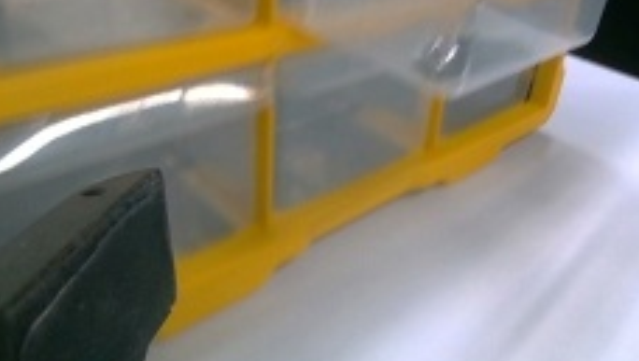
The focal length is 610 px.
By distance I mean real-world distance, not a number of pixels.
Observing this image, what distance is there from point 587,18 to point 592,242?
139 millimetres

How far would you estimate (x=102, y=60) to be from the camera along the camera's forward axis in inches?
7.59

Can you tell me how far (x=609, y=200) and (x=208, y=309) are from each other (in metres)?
0.244

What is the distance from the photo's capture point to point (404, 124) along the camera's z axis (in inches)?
13.14

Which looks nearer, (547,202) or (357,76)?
(357,76)

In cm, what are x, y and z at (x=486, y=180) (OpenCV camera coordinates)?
(10.3, 0.0, 36.6)

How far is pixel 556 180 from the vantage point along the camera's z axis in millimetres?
370

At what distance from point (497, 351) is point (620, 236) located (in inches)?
4.84

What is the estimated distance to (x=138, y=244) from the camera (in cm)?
8.9

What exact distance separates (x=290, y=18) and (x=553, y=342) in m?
0.178

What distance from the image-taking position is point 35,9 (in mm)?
176

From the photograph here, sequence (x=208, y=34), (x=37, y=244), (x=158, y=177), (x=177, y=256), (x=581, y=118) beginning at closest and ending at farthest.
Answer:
1. (x=37, y=244)
2. (x=158, y=177)
3. (x=208, y=34)
4. (x=177, y=256)
5. (x=581, y=118)

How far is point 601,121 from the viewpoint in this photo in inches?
17.29

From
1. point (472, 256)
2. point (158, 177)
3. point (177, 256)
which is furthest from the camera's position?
point (472, 256)

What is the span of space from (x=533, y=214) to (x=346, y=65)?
0.483ft

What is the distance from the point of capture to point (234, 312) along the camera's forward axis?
0.270 metres

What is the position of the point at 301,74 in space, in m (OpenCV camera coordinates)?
(-0.007, -0.044, 0.251)

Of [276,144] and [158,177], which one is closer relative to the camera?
[158,177]

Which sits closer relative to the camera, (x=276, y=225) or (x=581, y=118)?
(x=276, y=225)

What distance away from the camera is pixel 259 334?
0.853ft

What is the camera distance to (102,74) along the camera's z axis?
0.630 feet

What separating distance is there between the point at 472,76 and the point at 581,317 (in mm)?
144

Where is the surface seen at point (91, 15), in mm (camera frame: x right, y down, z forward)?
(-68, -50, 187)
